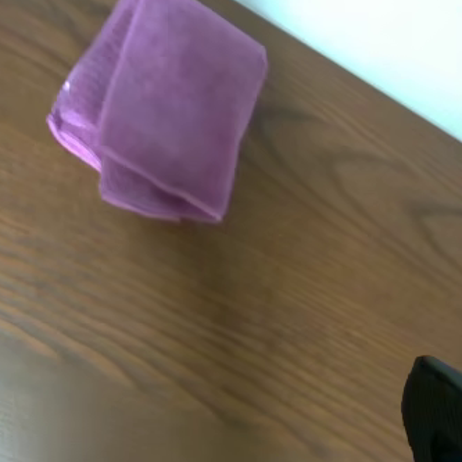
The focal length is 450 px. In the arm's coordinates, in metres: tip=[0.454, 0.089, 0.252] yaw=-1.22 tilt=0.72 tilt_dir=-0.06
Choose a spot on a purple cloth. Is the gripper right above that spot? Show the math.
Purple cloth: at (151, 113)
Where the gripper would land: (76, 327)
Error right in the image ≈ 0.035 m
Error up in the image ≈ 0.145 m
Image right, in the arm's axes = (cos(yaw), sin(yaw)) = (cos(-1.22), sin(-1.22)) = (0.344, -0.939)
Image up, in the arm's axes = (-sin(yaw), cos(yaw)) = (0.939, 0.344)
Move = error right × image right + error up × image up = 0.035 × (0.344, -0.939) + 0.145 × (0.939, 0.344) = (0.148, 0.017) m
New position = tip + move = (0.454, 0.089) + (0.148, 0.017) = (0.602, 0.106) m
Length of the move = √(0.148² + 0.017²) = 0.149 m
Lined up (within 0.02 m)? 0.149 ≥ 0.02, so no
